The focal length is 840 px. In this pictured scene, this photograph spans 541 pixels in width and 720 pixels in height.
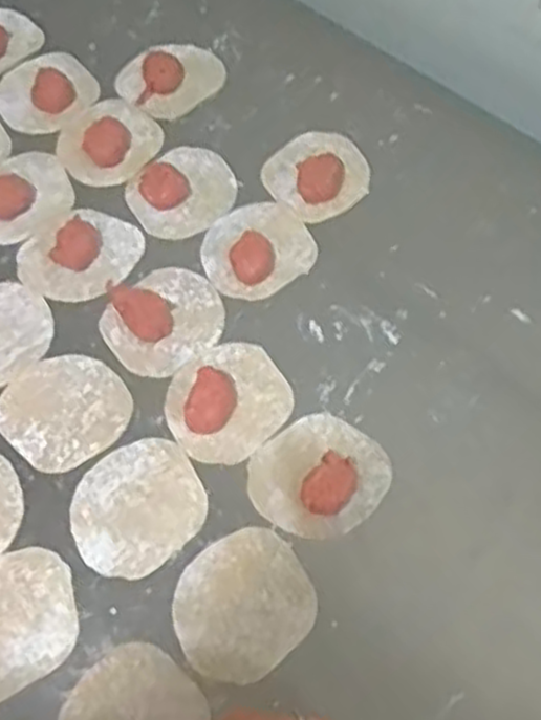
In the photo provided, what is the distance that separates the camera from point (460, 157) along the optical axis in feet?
2.208

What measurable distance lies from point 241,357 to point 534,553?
236 millimetres

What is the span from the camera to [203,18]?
2.471 feet

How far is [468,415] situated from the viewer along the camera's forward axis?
56.5 centimetres

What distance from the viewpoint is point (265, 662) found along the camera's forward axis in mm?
488

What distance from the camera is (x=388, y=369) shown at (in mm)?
581

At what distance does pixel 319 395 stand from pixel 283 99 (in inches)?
11.37

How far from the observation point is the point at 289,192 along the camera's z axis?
2.176 feet

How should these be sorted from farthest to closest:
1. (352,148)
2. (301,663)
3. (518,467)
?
1. (352,148)
2. (518,467)
3. (301,663)

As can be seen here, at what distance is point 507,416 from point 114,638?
0.956 ft

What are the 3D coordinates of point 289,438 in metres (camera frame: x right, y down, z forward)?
(0.013, 0.052, 0.556)

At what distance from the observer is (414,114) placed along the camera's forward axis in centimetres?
69.3

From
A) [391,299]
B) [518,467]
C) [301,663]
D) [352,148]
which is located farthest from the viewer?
[352,148]

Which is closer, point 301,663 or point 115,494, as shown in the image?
point 301,663

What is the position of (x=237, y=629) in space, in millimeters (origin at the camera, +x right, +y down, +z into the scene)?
(-19, 161, 498)

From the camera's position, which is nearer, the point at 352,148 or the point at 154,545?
the point at 154,545

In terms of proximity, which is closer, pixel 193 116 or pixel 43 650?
pixel 43 650

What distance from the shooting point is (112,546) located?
52.7 cm

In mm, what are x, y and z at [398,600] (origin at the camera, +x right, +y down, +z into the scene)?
(78, 146, 502)

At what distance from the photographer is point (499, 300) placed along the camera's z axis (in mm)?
606

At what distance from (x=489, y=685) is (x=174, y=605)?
0.192 meters

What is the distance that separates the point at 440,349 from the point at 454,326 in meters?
0.022

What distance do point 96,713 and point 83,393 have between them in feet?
0.684
